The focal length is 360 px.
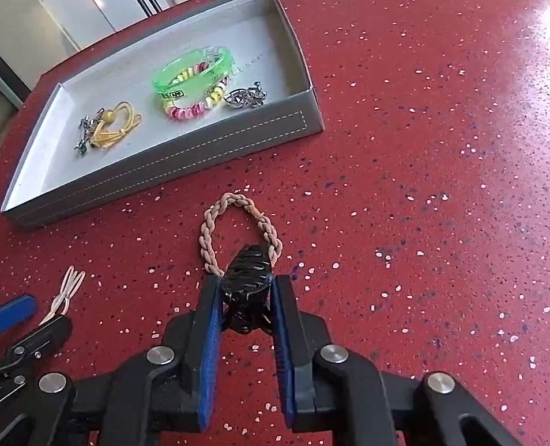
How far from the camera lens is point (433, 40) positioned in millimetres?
242

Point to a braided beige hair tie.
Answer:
(236, 232)

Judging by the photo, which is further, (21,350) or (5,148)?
(5,148)

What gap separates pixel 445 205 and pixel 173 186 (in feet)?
0.592

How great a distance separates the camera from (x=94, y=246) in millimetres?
243

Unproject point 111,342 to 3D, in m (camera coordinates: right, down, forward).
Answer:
(-0.100, 0.077, 0.196)

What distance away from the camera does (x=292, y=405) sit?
0.067m

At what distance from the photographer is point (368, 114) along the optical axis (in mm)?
225

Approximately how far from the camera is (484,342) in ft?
0.451

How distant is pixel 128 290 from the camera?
214 millimetres

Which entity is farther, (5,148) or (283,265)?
(5,148)

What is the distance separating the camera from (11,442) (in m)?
0.045

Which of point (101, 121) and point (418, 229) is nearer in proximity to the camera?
point (418, 229)

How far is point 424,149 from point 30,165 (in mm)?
360

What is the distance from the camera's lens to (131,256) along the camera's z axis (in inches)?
8.92

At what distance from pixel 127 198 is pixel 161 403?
22.1 cm

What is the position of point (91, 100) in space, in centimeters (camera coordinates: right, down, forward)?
(-21.8, -14.6, 36.5)

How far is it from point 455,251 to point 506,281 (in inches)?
1.26
